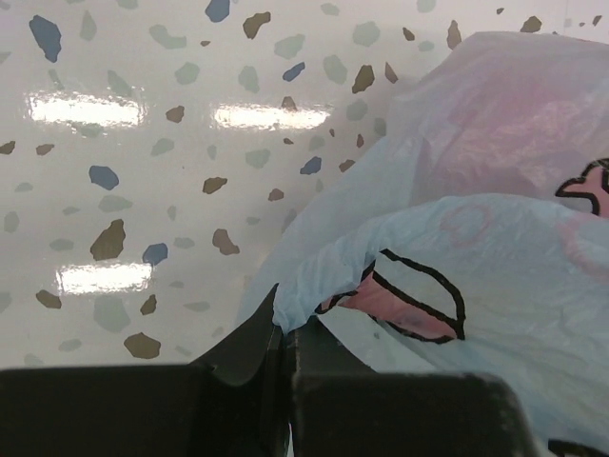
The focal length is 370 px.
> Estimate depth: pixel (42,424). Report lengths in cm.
Around 3.0 cm.
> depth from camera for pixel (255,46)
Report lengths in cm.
It's roughly 21.6 cm from the lens.
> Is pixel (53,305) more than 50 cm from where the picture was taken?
No.
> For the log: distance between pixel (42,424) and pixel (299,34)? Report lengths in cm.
I get 23.5 cm.
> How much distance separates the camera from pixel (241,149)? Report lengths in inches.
That's 8.8 in.
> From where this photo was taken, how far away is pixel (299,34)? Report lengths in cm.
22.2 cm.
